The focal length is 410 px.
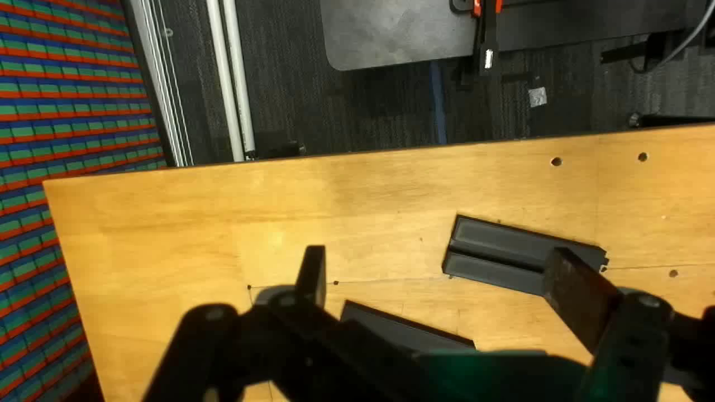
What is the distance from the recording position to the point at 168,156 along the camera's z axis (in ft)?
3.96

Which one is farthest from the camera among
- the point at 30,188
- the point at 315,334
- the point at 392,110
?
the point at 392,110

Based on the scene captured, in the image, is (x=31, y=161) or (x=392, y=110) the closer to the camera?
(x=31, y=161)

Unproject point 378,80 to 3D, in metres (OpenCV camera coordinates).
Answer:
(0.055, -0.356, 1.184)

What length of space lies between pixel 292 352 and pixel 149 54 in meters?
1.26

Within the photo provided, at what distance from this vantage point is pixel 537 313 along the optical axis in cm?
45.3

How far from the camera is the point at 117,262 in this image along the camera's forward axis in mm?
484

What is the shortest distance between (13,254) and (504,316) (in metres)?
0.79

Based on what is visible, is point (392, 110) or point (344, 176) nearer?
point (344, 176)

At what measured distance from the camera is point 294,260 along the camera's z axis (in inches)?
18.18

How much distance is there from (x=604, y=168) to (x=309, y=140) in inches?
37.76

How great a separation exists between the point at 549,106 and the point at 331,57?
88.9cm

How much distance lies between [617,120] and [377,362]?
1314 mm

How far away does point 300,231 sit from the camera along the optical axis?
45.2 cm

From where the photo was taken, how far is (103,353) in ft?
1.71

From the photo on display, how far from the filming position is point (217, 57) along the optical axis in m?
1.23

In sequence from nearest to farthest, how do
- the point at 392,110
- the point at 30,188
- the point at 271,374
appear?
the point at 271,374, the point at 30,188, the point at 392,110

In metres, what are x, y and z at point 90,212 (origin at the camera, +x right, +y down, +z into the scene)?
(-0.309, 0.010, 0.470)

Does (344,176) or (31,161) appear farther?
(31,161)

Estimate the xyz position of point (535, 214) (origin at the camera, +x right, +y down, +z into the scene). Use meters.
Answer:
(0.182, 0.011, 0.423)

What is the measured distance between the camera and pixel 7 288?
682mm

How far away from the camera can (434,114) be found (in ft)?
3.93

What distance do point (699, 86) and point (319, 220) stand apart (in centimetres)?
121.0
